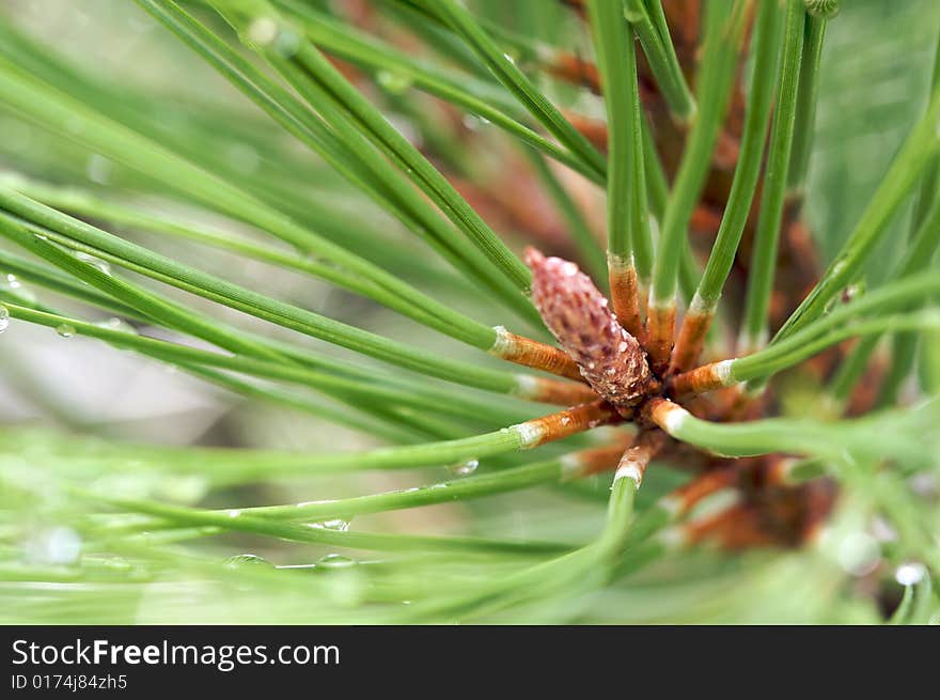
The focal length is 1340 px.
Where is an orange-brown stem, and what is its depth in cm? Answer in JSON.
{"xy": [568, 422], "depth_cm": 13.5}
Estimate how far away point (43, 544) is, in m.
0.11
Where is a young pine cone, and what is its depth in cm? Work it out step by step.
Position in the image: (590, 330)
Edges: (530, 247), (639, 401)
Apparent span = √((639 - 530)² + (401 - 247)²) = 189 px
True span ≈ 1.7 cm
Depth = focal length × true span / apparent span = 1340 × 1.7 / 189 = 12.1 cm
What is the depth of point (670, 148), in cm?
15.7
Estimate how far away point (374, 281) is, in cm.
12.9
